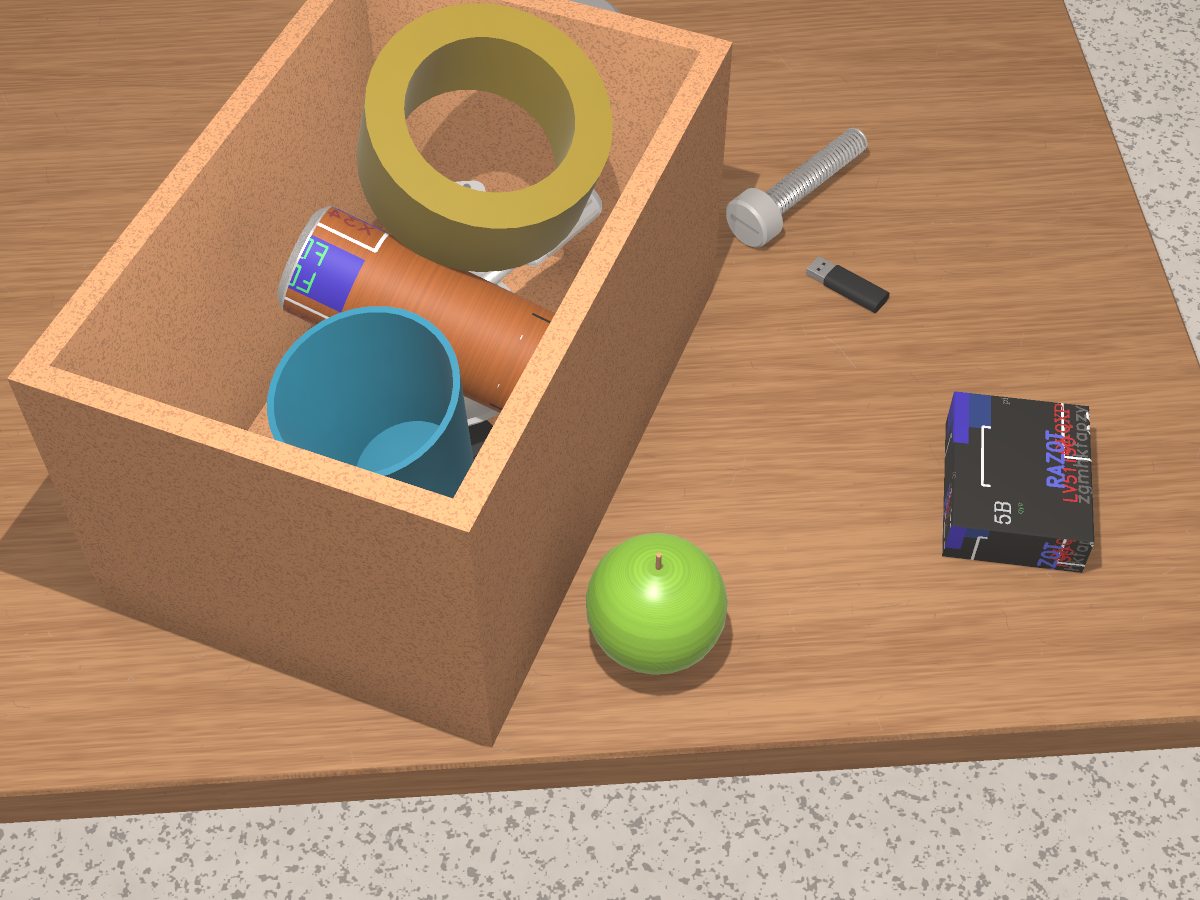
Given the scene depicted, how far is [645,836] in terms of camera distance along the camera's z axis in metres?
1.567

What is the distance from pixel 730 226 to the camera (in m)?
0.945

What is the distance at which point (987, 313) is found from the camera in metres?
0.916

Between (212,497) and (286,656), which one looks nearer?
(212,497)

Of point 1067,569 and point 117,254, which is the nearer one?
point 117,254

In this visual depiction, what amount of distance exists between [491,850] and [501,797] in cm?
5.4

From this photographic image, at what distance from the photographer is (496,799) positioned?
159.0 cm

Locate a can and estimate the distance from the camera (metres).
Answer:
(410, 281), 0.757 metres

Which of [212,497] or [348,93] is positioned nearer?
[212,497]

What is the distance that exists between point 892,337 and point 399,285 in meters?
0.289

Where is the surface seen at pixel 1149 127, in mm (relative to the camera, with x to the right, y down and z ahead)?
(702, -412, 2155)

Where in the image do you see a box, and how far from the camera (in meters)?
(1018, 482), 0.813 meters

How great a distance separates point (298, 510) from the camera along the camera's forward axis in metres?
0.659

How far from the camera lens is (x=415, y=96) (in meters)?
0.774

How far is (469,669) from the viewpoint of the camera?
70.7cm

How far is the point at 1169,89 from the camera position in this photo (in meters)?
2.199

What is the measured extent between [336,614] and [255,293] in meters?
0.191

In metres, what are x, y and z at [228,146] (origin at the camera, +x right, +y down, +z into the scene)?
(-0.166, -0.136, 0.755)

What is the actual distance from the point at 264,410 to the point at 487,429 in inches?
5.11
